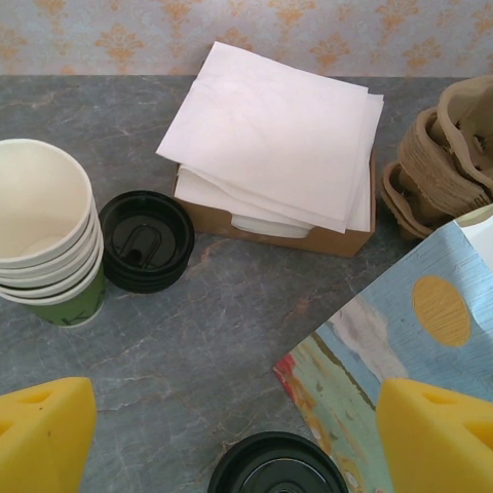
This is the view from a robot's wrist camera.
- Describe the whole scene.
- A gray stone-look surface sits against a wall with an orange floral pattern. On it are stacked paper cups, black lids, an open cardboard box of white paper napkins or sheets, brown molded cup carriers and a colorful painted-looking bag or sheet. Two yellow gripper fingers show at the lower edges.
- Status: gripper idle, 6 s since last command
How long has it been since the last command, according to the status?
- 6 s
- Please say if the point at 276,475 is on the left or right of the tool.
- Right.
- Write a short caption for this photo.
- Paper goods on a gray counter
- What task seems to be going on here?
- The gripper may be about to pick up or arrange a black lid or other cup supplies, though nothing is clearly being held yet.
